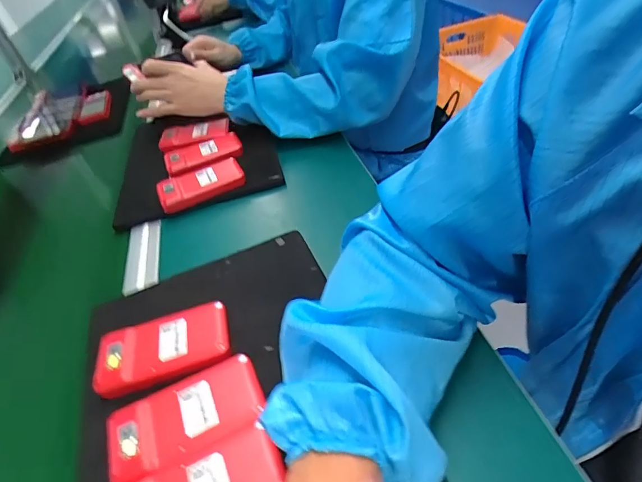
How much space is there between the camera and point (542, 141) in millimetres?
253

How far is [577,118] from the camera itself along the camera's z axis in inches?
9.19

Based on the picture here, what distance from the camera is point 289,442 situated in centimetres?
25.4

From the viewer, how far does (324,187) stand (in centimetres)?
61.7

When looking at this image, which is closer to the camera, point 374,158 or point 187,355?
point 187,355

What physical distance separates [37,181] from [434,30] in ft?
3.787

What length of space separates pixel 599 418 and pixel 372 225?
0.757 feet

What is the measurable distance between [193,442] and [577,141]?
0.327 metres

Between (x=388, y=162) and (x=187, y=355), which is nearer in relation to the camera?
(x=187, y=355)

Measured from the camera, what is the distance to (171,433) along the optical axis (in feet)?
1.038

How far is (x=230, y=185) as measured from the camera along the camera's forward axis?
588 millimetres

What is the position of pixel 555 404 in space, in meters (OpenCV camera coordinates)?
(0.201, 0.141, 0.355)

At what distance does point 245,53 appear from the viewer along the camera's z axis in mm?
908

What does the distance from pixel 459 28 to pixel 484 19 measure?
19.4 centimetres

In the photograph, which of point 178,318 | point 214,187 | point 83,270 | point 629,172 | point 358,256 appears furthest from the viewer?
point 83,270

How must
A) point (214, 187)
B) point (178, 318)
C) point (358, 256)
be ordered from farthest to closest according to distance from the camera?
point (214, 187) > point (178, 318) > point (358, 256)

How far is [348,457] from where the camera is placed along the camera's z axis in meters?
0.229

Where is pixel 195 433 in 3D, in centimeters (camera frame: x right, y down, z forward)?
(-9.6, 14.7, 31.4)

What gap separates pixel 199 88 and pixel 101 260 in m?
1.119

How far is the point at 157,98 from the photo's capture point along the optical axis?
2.320ft

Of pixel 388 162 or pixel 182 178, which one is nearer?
pixel 182 178

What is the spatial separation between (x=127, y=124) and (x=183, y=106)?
142mm

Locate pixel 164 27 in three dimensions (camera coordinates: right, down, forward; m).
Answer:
(-0.363, -0.494, 0.955)
